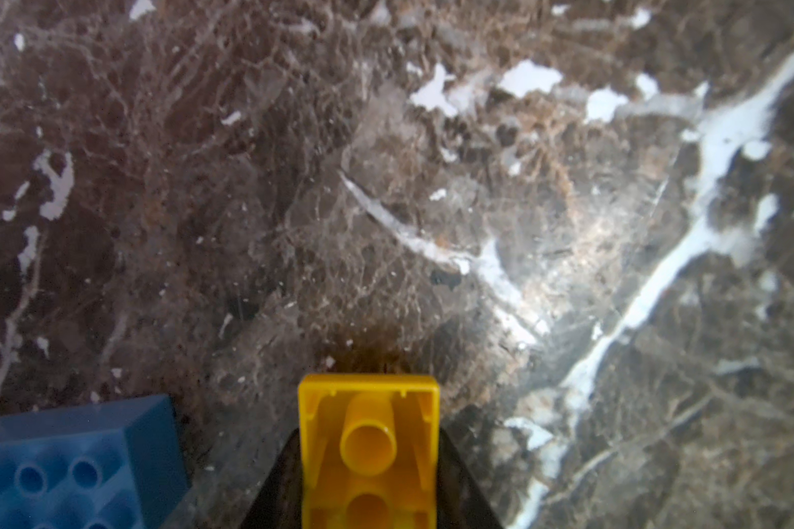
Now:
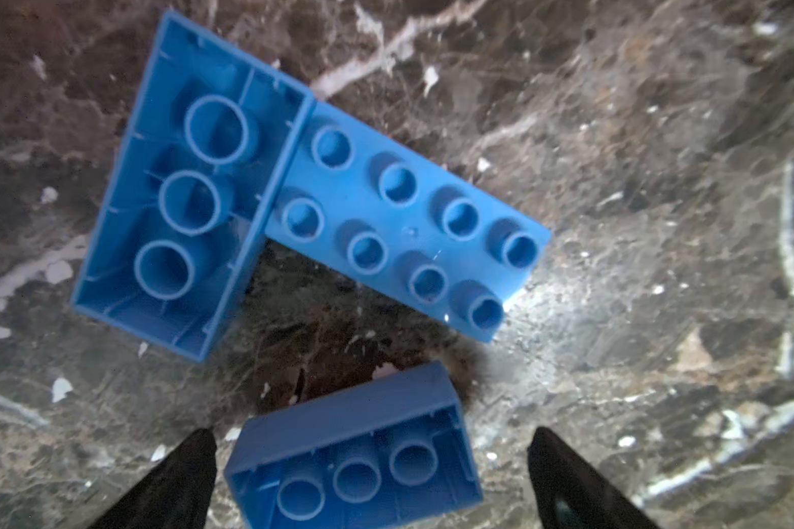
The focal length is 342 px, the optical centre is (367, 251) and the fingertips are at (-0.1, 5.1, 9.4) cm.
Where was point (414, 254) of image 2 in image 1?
[20, 524]
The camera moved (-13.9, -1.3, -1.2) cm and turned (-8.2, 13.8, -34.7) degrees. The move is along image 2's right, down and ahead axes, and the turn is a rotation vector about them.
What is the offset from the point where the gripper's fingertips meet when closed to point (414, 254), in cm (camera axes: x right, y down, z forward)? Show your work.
In image 1: (20, 524)
Lens distortion: small
Corrected for the turn = (20, 524) rotated by (8.2, -13.8, 34.7) degrees = (-300, 202)
Disparity in x = -300 - 414 = -714 px
Pixels from centre = -300 - 367 = -667 px
Depth = (focal length * move right - pixels from centre * move ahead) / disparity = (342 * (-13.9) - (-667) * (-1.2)) / (-714) = (-4753.8 - 800.4) / (-714) = -5554.2 / (-714) = 7.8 cm
Right of the camera = (x - centre x) * depth / focal length = (414 - 367) * 7.8 / 342 = 1.1 cm
Down from the camera = (y - centre y) * depth / focal length = (254 - 251) * 7.8 / 342 = 0.1 cm
From the fingertips = (right, down, depth) - fingertips = (1.1, 0.1, 7.8) - (-0.1, 5.1, 9.4) = (1.2, -5.0, -1.6) cm
Between the fingers? no
